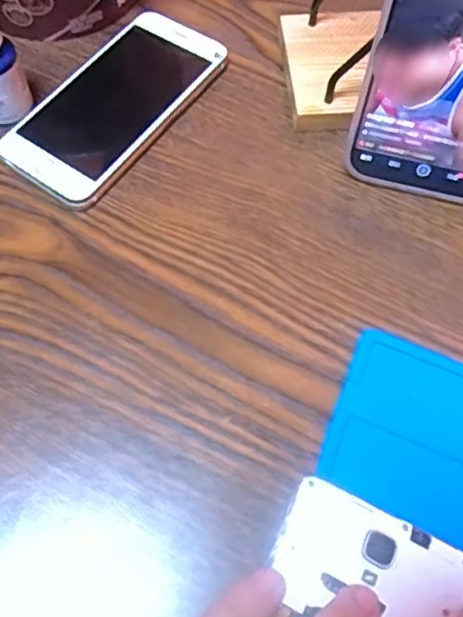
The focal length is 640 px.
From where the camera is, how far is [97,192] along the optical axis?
32.9 centimetres

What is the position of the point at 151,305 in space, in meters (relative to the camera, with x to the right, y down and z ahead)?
(-0.039, -0.002, 0.309)

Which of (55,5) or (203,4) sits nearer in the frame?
(55,5)

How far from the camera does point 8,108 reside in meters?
0.338

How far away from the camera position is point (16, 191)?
331 millimetres

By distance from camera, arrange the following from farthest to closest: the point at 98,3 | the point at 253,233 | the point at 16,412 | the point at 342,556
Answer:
the point at 98,3
the point at 253,233
the point at 16,412
the point at 342,556

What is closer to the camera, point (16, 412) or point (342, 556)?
point (342, 556)

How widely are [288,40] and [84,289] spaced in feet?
0.616

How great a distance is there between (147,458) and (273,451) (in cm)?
5.4

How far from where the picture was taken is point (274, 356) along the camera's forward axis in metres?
0.300

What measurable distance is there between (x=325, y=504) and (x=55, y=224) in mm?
186

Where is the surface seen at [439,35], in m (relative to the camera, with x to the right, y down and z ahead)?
(0.093, -0.121, 0.281)

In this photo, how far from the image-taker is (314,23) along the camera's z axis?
1.211 feet

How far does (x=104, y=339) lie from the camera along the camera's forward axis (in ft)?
0.990

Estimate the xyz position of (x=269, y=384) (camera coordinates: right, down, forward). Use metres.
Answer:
(0.017, 0.033, 0.293)

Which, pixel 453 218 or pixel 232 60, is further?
pixel 232 60

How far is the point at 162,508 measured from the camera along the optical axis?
10.60 inches

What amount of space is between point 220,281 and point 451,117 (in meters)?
0.135

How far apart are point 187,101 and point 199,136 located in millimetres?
23

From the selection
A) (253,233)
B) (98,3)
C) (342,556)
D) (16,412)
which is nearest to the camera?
(342,556)

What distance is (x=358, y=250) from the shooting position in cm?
32.1

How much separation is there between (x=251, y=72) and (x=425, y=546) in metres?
0.263

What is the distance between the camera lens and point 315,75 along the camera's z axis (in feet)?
1.167
